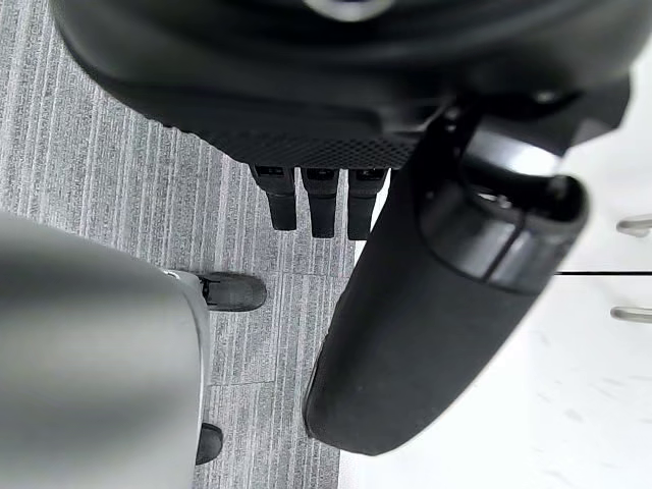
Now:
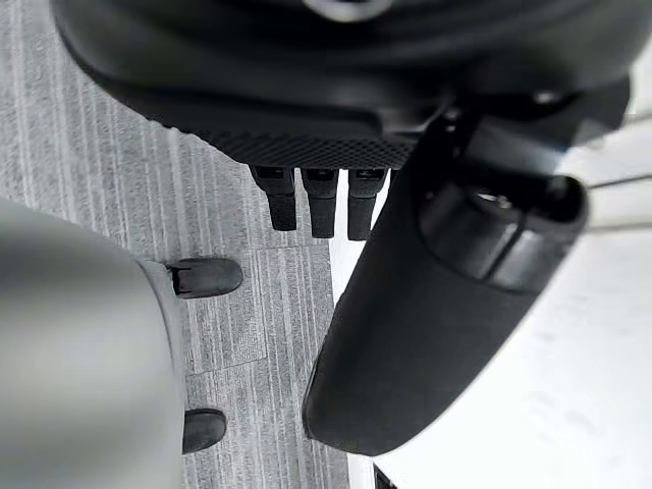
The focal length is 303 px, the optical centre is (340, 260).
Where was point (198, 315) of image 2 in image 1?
[217, 327]
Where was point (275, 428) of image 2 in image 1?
[270, 456]
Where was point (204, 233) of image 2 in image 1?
[238, 250]
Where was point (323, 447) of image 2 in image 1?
[314, 486]
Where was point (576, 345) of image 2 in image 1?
[601, 430]
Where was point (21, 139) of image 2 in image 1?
[92, 140]
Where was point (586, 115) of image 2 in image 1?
on the gripper
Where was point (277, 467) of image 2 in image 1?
out of view
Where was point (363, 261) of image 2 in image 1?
on the gripper
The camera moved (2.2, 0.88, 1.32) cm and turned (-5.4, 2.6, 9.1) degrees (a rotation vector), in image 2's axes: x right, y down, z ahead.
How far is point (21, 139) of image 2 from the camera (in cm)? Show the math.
Match in image 1: (92, 140)
Lens distortion: too large to triangulate
Estimated depth ≈ 44.1 cm
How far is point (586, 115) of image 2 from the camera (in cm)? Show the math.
Match in image 1: it moves with the camera, so can't triangulate
Estimated depth ≈ 4.7 cm
